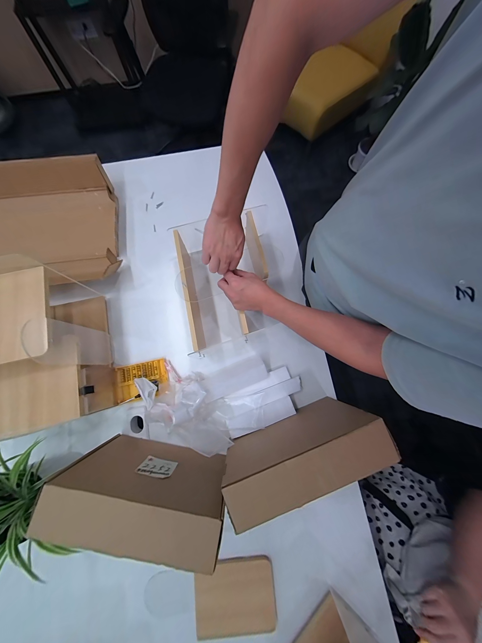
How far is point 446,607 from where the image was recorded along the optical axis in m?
0.433

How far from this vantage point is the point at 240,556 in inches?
23.05

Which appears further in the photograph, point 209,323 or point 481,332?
point 209,323

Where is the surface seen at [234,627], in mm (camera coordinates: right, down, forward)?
(-16, 727, 520)

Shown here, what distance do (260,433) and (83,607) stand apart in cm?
60.4

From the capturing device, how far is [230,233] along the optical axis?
1.488 feet

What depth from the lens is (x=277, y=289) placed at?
0.744 meters

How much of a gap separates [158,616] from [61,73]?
2.846 m

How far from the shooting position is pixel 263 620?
1.683 feet

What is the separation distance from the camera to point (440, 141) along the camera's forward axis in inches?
8.01

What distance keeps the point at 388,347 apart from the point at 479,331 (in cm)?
11.2

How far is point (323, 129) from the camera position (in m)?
1.495

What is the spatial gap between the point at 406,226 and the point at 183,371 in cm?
62.6

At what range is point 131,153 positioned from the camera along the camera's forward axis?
5.267ft

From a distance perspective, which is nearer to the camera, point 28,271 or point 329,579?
point 28,271

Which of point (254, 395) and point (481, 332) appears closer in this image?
point (481, 332)

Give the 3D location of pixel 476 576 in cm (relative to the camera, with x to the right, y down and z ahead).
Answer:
(51.0, 55.1, 47.5)

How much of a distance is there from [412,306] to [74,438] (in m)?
0.858

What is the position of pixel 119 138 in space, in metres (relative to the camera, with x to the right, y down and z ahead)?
(-0.852, -1.281, 1.539)

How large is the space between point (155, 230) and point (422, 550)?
1.344m

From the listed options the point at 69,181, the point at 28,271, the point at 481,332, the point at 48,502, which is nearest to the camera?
the point at 481,332

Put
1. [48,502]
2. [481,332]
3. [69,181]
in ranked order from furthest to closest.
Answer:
[69,181]
[48,502]
[481,332]

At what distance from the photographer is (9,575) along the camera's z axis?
53.9 cm
